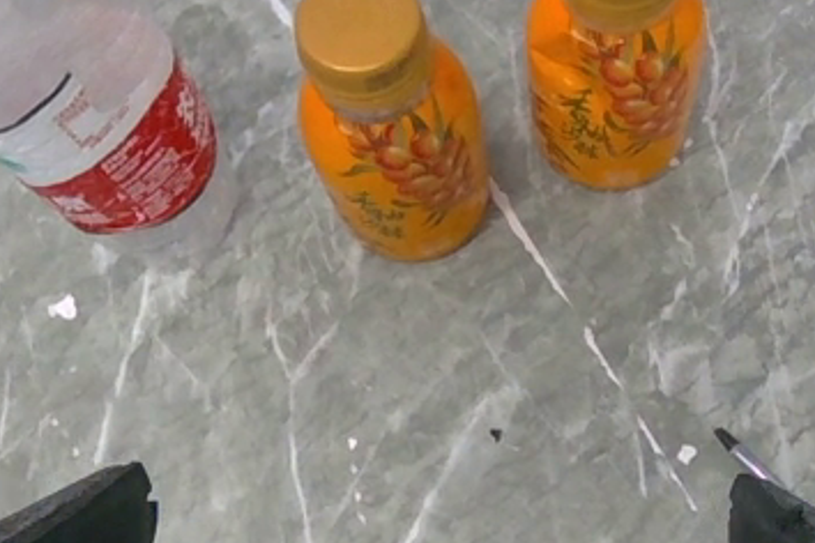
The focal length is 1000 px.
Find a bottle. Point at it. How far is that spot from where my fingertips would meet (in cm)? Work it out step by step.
Where the fingertips would meet: at (437, 493), depth ≈ 14.9 cm
Bottle: at (620, 1), depth ≈ 30.6 cm
Forward = object depth - fingertip depth = 30.6 - 14.9 = 15.7 cm
Right of the fingertips ≈ 5.0 cm
Down from the fingertips ≈ -13.3 cm
Total distance = sqrt(forward^2 + right^2 + down^2) = sqrt(15.7^2 + 5.0^2 + (-13.3)^2) = 21.2 cm
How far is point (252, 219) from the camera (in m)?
0.42
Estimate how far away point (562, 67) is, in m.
0.35
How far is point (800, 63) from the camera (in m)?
0.42
